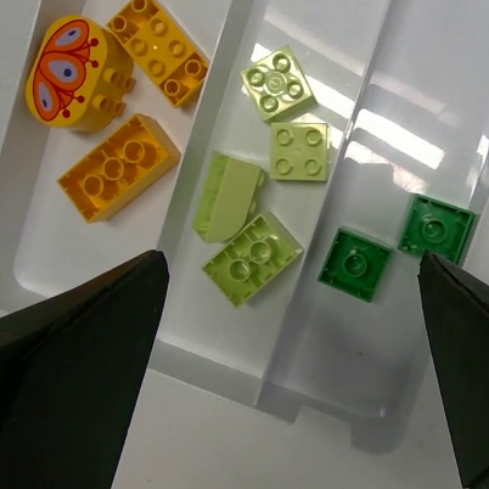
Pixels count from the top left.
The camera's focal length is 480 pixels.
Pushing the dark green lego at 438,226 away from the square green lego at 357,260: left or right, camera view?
Right.
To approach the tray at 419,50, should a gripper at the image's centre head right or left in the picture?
Right.
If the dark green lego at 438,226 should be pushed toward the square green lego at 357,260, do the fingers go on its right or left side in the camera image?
Right.
